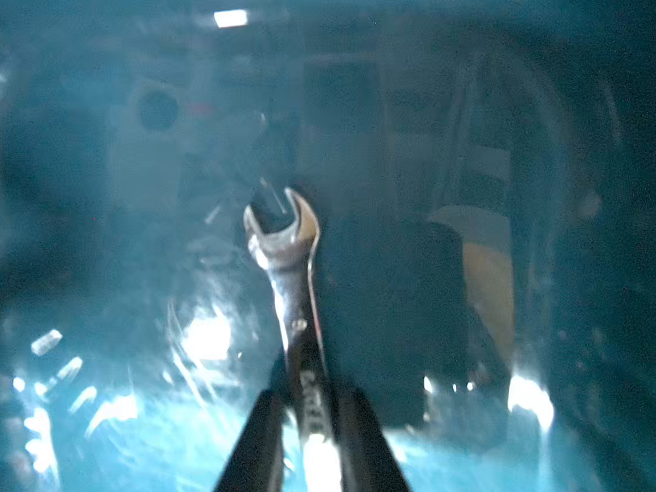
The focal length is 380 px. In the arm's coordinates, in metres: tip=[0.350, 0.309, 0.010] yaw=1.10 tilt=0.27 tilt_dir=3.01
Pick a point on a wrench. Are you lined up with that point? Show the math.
Wrench: at (282, 251)
Going straight down, the gripper lands at: (305, 409)
Error right in the image ≈ -0.004 m
Error up in the image ≈ 0.039 m
Image right, in the arm's axes = (cos(yaw), sin(yaw)) = (cos(1.10), sin(1.10)) = (0.454, 0.891)
Image up, in the arm's axes = (-sin(yaw), cos(yaw)) = (-0.891, 0.454)
Move = error right × image right + error up × image up = -0.004 × (0.454, 0.891) + 0.039 × (-0.891, 0.454) = (-0.037, 0.014) m
Target = tip + move = (0.350, 0.309) + (-0.037, 0.014) = (0.313, 0.323) m
Distance to move = √((-0.037)² + 0.014²) = 0.040 m
Lined up (within 0.02 m)? 0.040 ≥ 0.02, so no
